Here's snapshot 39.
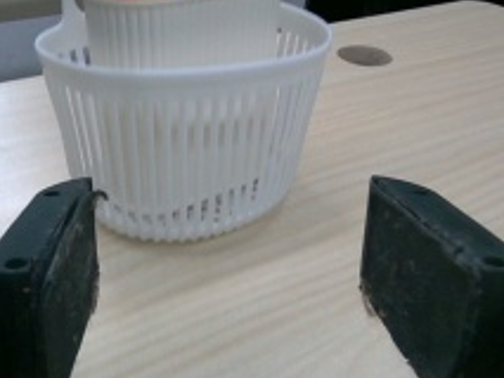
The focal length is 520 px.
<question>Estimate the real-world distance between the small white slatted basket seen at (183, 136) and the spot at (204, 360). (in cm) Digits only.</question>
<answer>9.5</answer>
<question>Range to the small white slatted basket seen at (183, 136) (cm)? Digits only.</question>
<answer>21.8</answer>
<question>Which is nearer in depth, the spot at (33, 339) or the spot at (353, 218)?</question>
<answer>spot at (33, 339)</answer>
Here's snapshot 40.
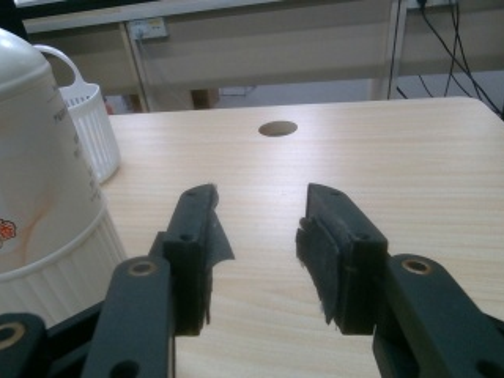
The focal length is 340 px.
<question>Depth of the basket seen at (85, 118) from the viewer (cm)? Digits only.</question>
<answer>33.8</answer>
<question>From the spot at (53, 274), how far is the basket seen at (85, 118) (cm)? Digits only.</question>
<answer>27.0</answer>
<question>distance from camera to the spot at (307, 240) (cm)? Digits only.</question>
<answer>10.3</answer>
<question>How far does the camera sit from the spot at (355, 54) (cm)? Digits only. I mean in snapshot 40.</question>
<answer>155.7</answer>
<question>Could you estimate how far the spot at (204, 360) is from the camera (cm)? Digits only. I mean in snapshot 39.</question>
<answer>21.5</answer>
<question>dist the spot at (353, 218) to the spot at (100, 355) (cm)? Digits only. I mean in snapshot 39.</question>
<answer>16.2</answer>
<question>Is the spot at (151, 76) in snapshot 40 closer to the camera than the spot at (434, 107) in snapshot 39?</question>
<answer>No</answer>
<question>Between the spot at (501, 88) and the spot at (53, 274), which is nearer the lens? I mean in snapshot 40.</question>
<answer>spot at (53, 274)</answer>
